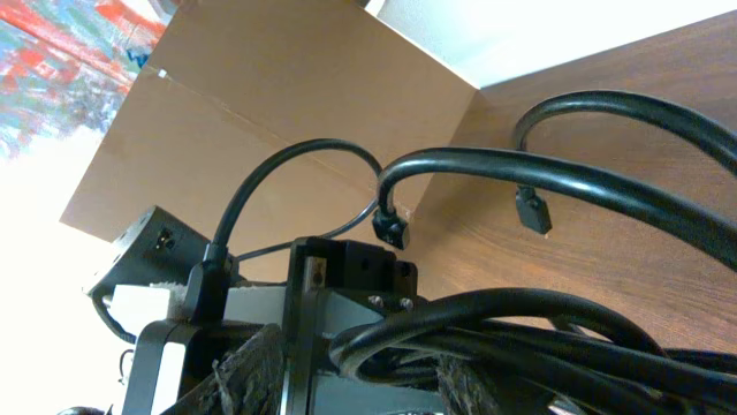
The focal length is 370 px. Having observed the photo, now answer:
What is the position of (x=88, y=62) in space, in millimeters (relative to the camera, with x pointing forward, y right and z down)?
(2110, -1580, -822)

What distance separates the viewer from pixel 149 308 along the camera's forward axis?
0.456 feet

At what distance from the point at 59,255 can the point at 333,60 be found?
87.11 inches

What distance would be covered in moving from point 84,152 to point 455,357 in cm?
268.4

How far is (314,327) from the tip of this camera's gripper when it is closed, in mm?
72

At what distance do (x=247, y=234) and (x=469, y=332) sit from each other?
92.4 centimetres

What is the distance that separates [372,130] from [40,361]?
2561 millimetres

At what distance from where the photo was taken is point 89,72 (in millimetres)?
2116

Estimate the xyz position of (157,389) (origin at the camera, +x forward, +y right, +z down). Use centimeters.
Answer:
(11.3, -6.3, 5.5)

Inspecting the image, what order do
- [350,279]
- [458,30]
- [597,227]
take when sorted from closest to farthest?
[350,279]
[597,227]
[458,30]

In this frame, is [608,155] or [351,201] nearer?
[608,155]

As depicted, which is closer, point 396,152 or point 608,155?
point 608,155

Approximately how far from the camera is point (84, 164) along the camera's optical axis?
2.169 m

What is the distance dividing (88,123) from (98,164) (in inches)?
66.06

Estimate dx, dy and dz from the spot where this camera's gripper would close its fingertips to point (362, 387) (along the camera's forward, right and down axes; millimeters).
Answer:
(49, -1, 35)

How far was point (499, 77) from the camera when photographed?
3.116 feet

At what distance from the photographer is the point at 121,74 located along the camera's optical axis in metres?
2.161

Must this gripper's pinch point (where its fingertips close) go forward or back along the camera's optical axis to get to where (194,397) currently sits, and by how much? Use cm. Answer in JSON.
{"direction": "back", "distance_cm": 3.7}

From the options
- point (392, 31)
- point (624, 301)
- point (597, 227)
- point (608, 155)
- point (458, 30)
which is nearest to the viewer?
point (624, 301)

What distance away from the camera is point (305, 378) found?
156 mm

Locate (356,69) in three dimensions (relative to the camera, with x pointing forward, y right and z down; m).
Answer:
(0.977, -0.023, -0.359)

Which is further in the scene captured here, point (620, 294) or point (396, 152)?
point (396, 152)

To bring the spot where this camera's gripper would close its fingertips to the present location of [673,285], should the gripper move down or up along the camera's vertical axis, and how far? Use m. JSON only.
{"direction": "down", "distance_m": 0.054}

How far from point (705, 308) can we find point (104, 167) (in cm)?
108.5

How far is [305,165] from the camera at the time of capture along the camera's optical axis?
0.968m

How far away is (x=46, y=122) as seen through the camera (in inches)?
82.41

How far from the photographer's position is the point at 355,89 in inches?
38.62
